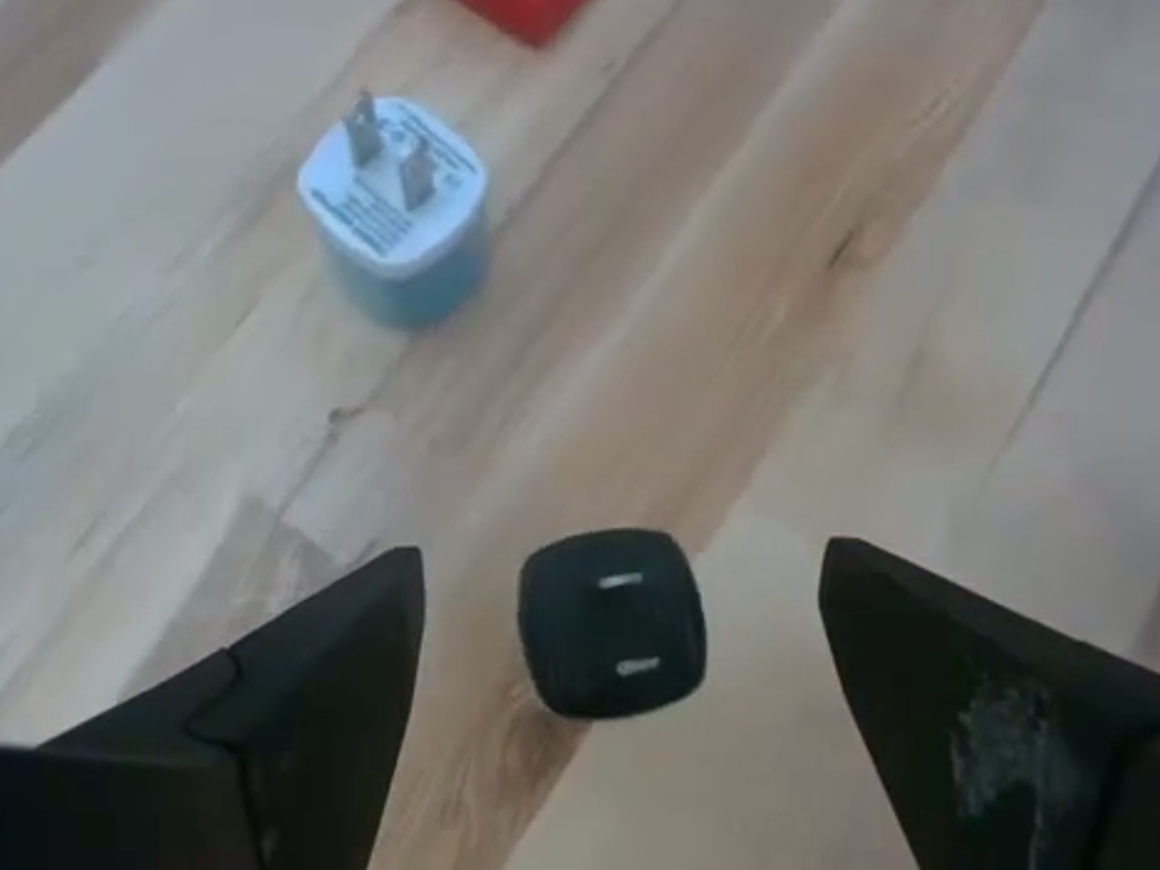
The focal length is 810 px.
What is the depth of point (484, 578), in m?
0.164
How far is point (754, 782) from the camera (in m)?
0.159
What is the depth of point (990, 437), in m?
0.179
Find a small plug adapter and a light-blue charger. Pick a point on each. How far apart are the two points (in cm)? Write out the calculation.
Small plug adapter: pixel (608, 625), depth ~ 12.6 cm
Light-blue charger: pixel (397, 206), depth ~ 14.5 cm
Difference across the image ~ 8.0 cm
Depth difference = 14.5 - 12.6 = 1.9 cm
Total distance = sqrt(difference across the image**2 + depth difference**2) = sqrt(8.0**2 + 1.9**2) = 8.2 cm
